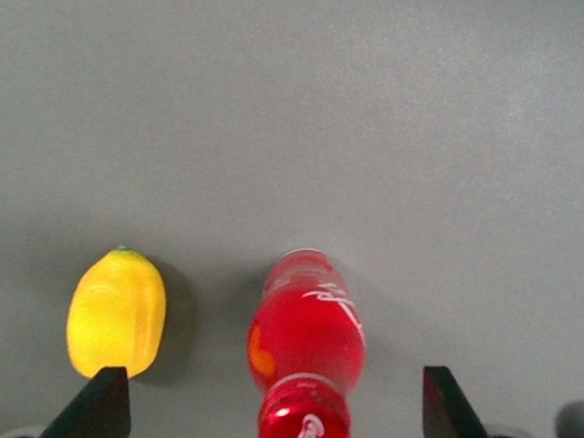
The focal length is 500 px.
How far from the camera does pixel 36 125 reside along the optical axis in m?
0.308

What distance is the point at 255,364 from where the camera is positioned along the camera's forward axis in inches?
7.42

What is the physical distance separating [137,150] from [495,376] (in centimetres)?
27.0

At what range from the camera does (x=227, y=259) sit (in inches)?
12.43

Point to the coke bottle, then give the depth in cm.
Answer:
(307, 363), 16.2 cm

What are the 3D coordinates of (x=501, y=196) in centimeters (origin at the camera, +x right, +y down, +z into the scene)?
(13.2, -1.4, 31.0)

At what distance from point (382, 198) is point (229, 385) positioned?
0.154 meters

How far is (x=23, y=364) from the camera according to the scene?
0.325 m

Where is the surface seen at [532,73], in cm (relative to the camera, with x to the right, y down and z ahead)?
(14.9, -9.0, 30.2)

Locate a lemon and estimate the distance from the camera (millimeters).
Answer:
[117,314], 278 millimeters

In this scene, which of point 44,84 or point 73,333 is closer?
point 73,333

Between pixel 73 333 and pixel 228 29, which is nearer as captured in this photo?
pixel 73 333

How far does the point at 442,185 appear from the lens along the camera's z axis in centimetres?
31.0

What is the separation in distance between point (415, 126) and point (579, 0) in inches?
4.99

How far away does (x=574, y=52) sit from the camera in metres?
0.300

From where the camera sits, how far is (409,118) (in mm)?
305

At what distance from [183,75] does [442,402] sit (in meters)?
0.251

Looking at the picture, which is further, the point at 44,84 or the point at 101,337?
the point at 44,84

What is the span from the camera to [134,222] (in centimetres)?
31.4
